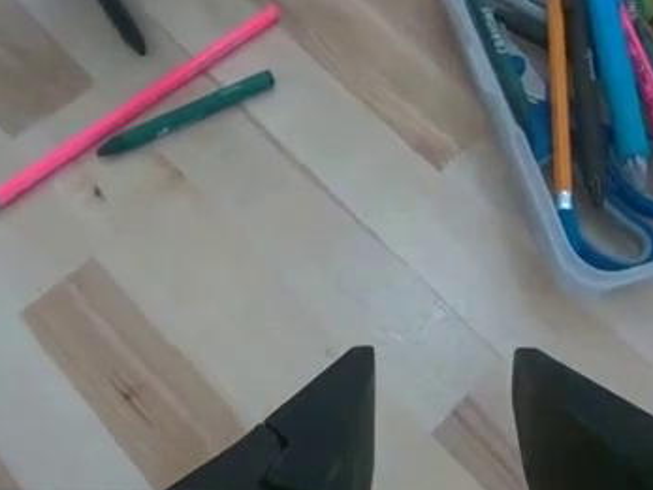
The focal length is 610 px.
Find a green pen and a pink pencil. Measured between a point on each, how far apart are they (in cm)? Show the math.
Green pen: pixel (258, 83), depth ≈ 29.4 cm
Pink pencil: pixel (2, 195), depth ≈ 26.7 cm
Offset in the image plane ≈ 12.1 cm
Depth offset = 29.4 − 26.7 = 2.7 cm
Straight-line distance = √(offset in the image plane² + depth offset²) = √(12.1² + 2.7²) = 12.4 cm
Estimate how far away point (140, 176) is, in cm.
27.7
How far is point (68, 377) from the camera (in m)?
0.242
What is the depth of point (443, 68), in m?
0.308
